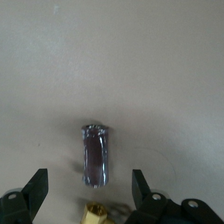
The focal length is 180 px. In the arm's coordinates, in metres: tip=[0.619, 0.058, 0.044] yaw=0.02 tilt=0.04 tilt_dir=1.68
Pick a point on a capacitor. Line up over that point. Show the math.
Capacitor: at (95, 155)
Going straight down, the gripper lands at: (91, 171)
Offset right in the image ≈ 0.005 m
Offset up in the image ≈ 0.019 m
Image right, in the arm's axes = (cos(yaw), sin(yaw)) = (cos(0.02), sin(0.02)) = (1.000, 0.020)
Image up, in the arm's axes = (-sin(yaw), cos(yaw)) = (-0.020, 1.000)
Move = offset right · image right + offset up · image up = 0.005 · (1.000, 0.020) + 0.019 · (-0.020, 1.000) = (0.005, 0.019) m
Goal = tip + move = (0.619, 0.058) + (0.005, 0.019) = (0.624, 0.077) m
Length of the move = √(0.005² + 0.019²) = 0.01965 m
Already lined up (within 0.02 m)? 0.01965 < 0.02, so yes
